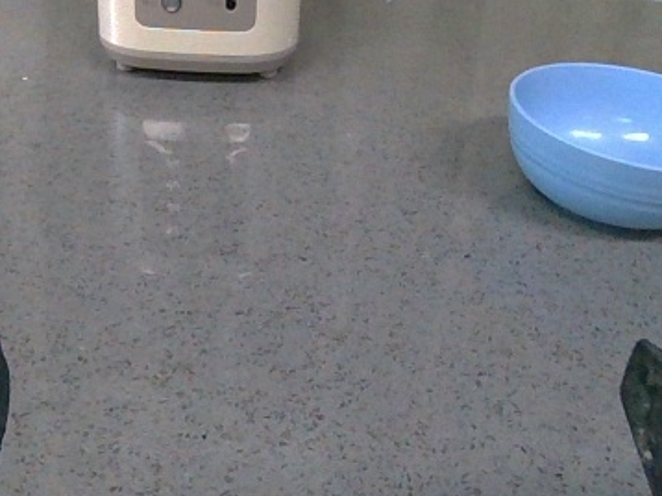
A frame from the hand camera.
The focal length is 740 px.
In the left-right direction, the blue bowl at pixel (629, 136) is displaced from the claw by 22.5 centimetres right.
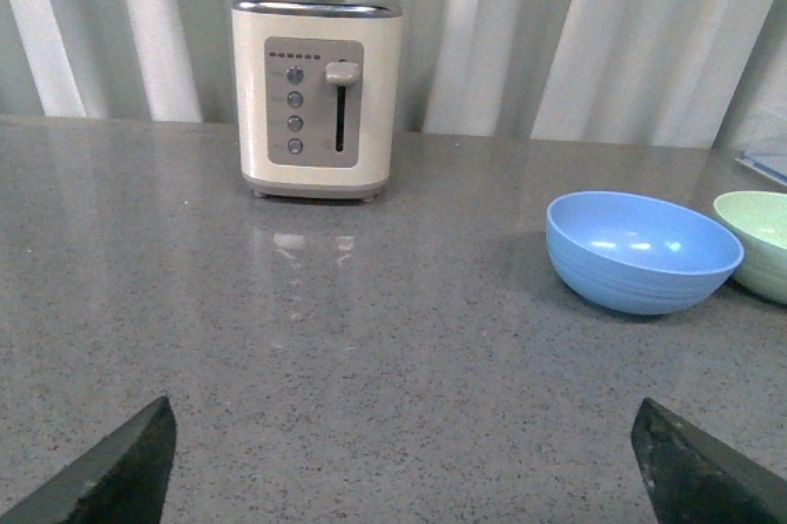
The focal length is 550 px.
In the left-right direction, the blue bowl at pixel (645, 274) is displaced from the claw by 17.9 centimetres right.
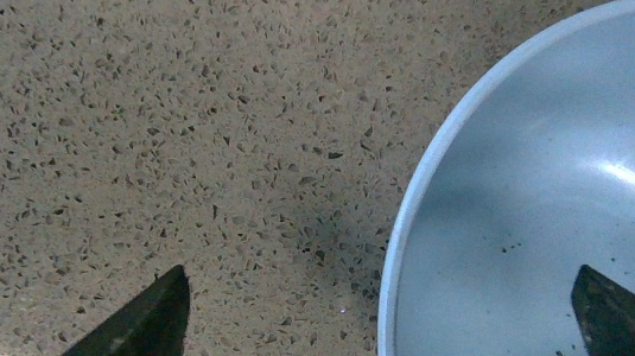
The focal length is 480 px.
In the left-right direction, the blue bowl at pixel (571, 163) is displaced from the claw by 6.1 centimetres right.
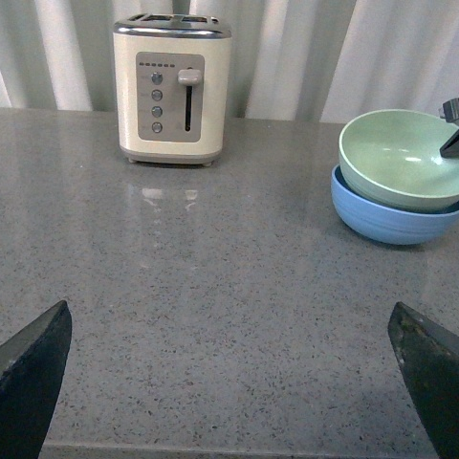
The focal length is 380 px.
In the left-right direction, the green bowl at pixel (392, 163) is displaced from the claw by 21.8 centimetres right.
